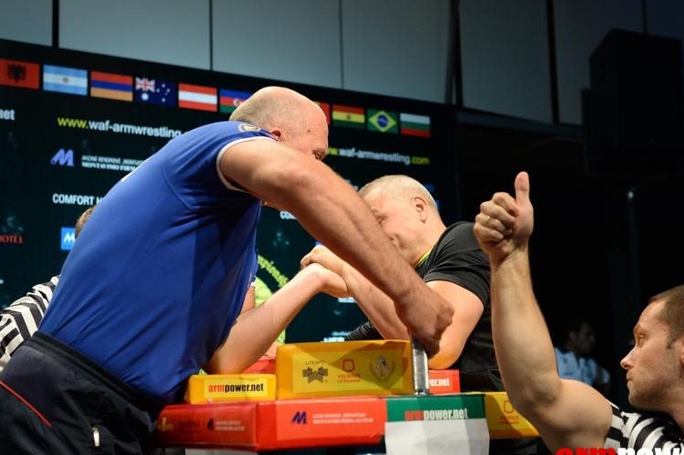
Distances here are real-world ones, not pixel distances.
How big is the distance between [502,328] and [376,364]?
0.83 ft

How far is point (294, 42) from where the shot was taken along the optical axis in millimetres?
5525

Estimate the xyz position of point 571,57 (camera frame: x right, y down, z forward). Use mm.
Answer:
(1830, -1355, 6632)

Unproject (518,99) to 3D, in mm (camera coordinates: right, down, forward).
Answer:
(1345, -974, 6343)

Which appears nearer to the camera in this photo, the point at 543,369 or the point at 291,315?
the point at 543,369

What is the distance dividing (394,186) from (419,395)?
4.86 ft

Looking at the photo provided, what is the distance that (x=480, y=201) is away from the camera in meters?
7.47

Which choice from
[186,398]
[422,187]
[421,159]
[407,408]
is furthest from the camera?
[421,159]

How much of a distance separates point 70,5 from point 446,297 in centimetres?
367

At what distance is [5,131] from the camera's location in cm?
426

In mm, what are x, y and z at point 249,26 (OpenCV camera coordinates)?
(-595, -1287, 5393)

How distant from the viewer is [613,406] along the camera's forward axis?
1801 millimetres

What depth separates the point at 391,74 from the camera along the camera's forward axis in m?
5.86

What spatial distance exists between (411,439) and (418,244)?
1.43 m

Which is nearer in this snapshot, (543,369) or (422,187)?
(543,369)

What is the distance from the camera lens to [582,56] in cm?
668

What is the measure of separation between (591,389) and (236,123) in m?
0.91

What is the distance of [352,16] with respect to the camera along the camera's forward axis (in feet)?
18.9

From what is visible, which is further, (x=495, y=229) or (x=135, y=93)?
(x=135, y=93)

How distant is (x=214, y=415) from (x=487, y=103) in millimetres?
5148

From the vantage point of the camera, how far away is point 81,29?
4.93 metres

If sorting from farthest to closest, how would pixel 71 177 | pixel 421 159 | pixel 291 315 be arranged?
1. pixel 421 159
2. pixel 71 177
3. pixel 291 315

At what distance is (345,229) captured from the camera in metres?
1.41
